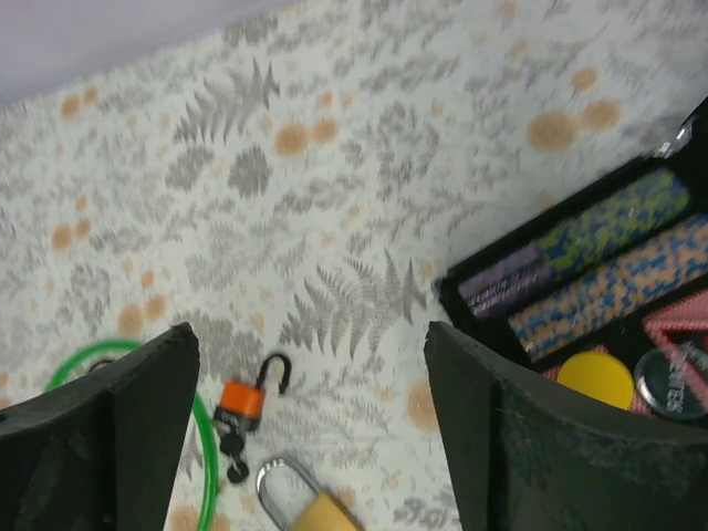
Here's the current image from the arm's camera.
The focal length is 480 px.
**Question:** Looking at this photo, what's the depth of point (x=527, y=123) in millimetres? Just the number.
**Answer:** 453

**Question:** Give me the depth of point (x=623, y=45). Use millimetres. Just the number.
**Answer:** 439

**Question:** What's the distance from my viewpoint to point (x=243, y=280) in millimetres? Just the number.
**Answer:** 518

